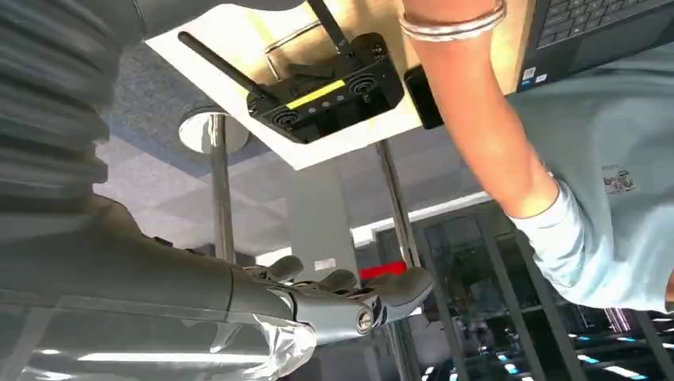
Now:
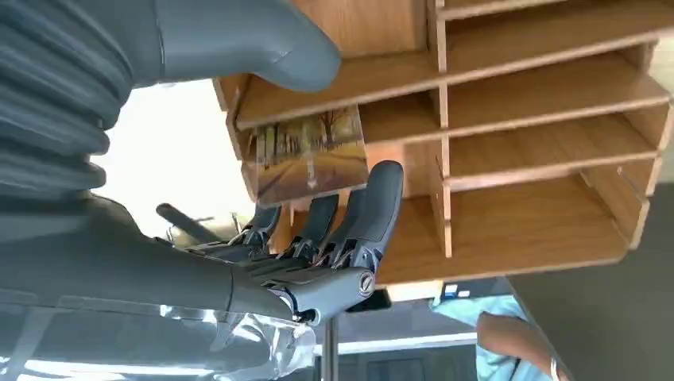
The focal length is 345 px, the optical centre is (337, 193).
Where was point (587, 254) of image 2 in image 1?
out of view
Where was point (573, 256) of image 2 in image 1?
out of view
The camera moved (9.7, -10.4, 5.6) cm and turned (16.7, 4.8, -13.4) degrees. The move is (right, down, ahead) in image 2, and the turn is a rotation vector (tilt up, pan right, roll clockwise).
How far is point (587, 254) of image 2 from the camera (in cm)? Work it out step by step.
Match in image 1: out of view, so can't triangulate
Depth by eye: about 19.4 cm
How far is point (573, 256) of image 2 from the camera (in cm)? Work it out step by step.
Match in image 1: out of view, so can't triangulate
Depth by eye: about 19.4 cm
